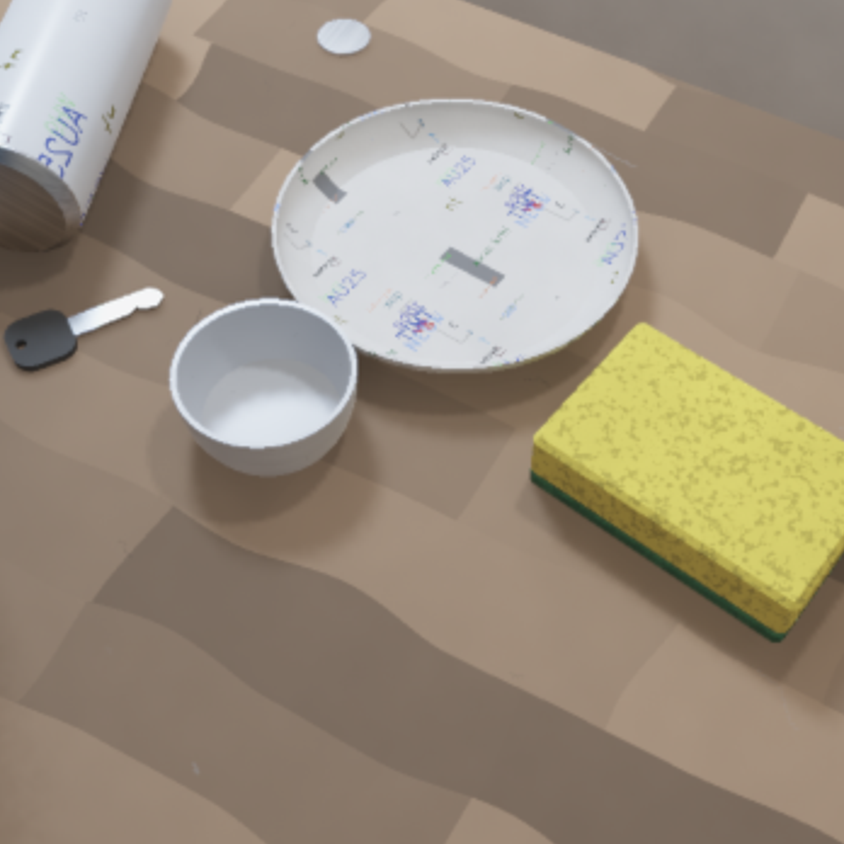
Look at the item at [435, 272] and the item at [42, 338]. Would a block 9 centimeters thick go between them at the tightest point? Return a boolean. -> False
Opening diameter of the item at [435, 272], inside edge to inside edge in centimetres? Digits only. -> 13
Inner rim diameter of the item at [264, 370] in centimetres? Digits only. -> 6
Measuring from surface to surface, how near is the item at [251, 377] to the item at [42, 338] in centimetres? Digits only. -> 4
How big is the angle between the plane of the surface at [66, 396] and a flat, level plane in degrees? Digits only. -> 0
